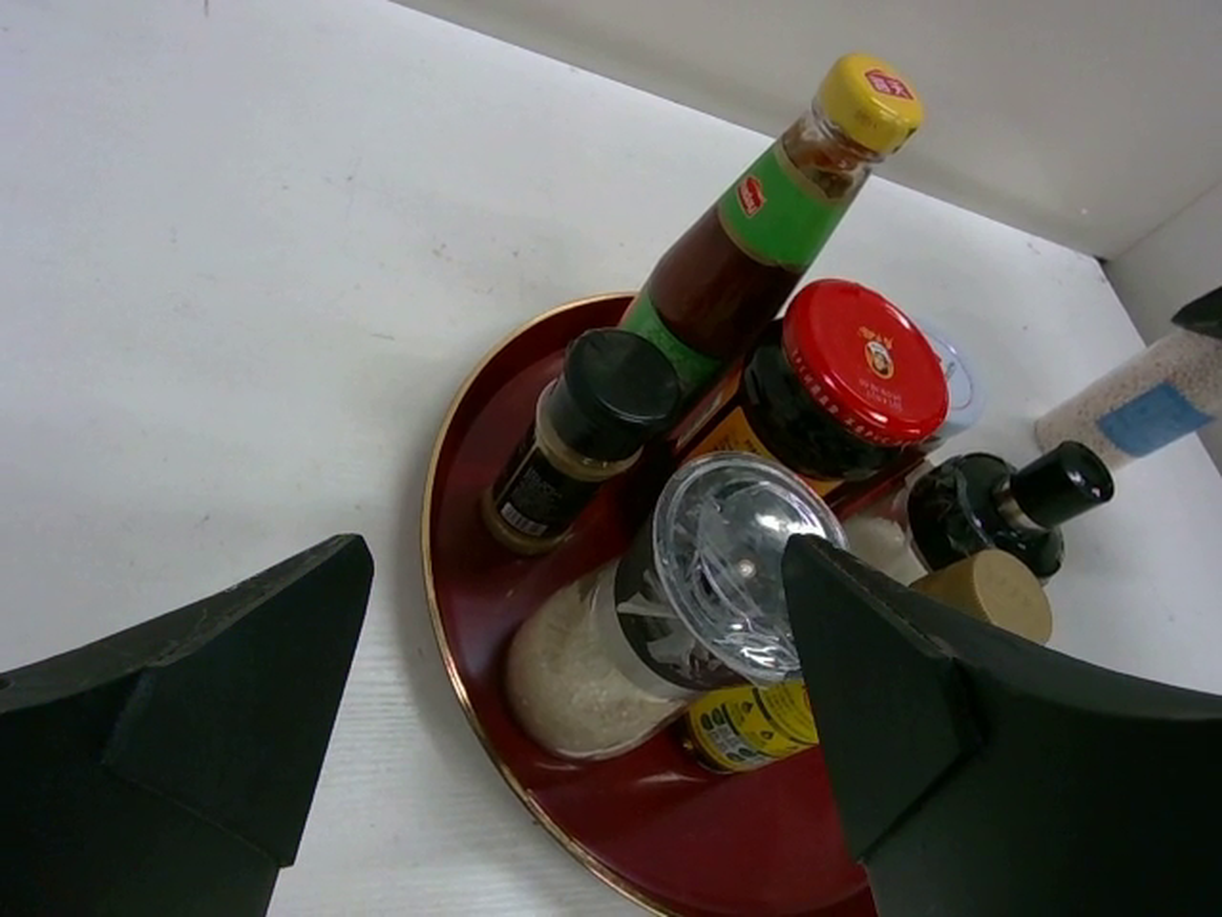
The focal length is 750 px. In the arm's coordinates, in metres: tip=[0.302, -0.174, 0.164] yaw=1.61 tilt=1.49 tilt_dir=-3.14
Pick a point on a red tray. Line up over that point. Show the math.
Red tray: at (684, 839)
Where the gripper would land: (402, 735)
Gap right in the image ≈ 0.112 m
Gap up in the image ≈ -0.027 m
Image right, in the arm's axes = (cos(yaw), sin(yaw)) = (cos(1.61), sin(1.61)) = (-0.039, 0.999)
Image up, in the arm's axes = (-sin(yaw), cos(yaw)) = (-0.999, -0.039)
Move = gap right × image right + gap up × image up = 0.112 × (-0.039, 0.999) + (-0.027) × (-0.999, -0.039) = (0.023, 0.113) m
Goal = tip + move = (0.302, -0.174) + (0.023, 0.113) = (0.325, -0.061) m
Distance to move = √(0.023² + 0.113²) = 0.115 m
Lined up before the move (within 0.02 m)? 0.115 ≥ 0.02, so no
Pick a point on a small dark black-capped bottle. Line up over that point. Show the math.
Small dark black-capped bottle: at (613, 400)
Where the gripper would land: (402, 735)
Gap right in the image ≈ 0.029 m
Gap up in the image ≈ 0.079 m
Image right, in the arm's axes = (cos(yaw), sin(yaw)) = (cos(1.61), sin(1.61)) = (-0.039, 0.999)
Image up, in the arm's axes = (-sin(yaw), cos(yaw)) = (-0.999, -0.039)
Move = gap right × image right + gap up × image up = 0.029 × (-0.039, 0.999) + 0.079 × (-0.999, -0.039) = (-0.080, 0.026) m
Goal = tip + move = (0.302, -0.174) + (-0.080, 0.026) = (0.222, -0.148) m
Distance to move = √((-0.080)² + 0.026²) = 0.084 m
Lined up before the move (within 0.02 m)? 0.084 ≥ 0.02, so no
